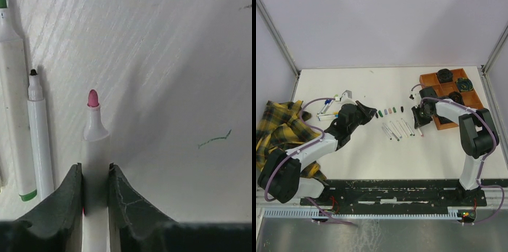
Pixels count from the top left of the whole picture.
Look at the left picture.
What is the separation between the fingertips and the pink-tipped pen seen at (95, 142) in centimetres? Digits only. Answer: 3.0
